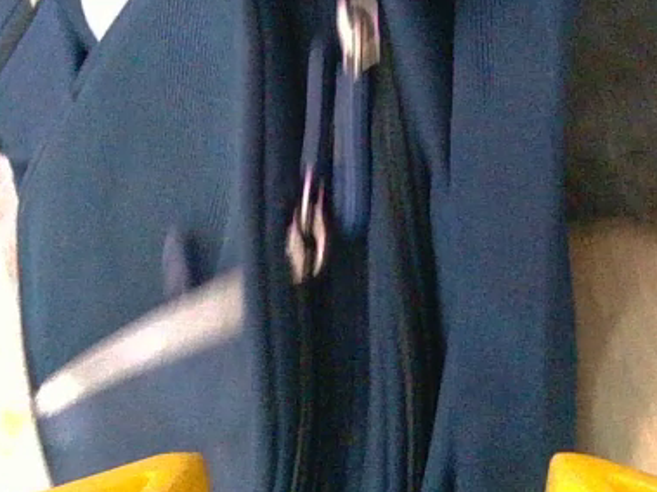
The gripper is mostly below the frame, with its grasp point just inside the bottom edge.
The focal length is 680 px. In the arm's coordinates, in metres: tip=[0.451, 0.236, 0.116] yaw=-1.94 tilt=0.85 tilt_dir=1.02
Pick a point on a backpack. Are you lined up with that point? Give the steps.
Backpack: at (283, 141)
Where the gripper would land, going straight down: (531, 395)
Error right in the picture ≈ -0.052 m
Error up in the picture ≈ 0.039 m
Picture right, in the arm's axes = (cos(yaw), sin(yaw)) = (cos(-1.94), sin(-1.94)) = (-0.361, -0.933)
Picture up, in the arm's axes = (-sin(yaw), cos(yaw)) = (0.933, -0.361)
Move = error right × picture right + error up × picture up = -0.052 × (-0.361, -0.933) + 0.039 × (0.933, -0.361) = (0.055, 0.034) m
New position = tip + move = (0.451, 0.236) + (0.055, 0.034) = (0.506, 0.270) m
Length of the move = √(0.055² + 0.034²) = 0.065 m
Lined up (within 0.02 m)? 0.065 ≥ 0.02, so no
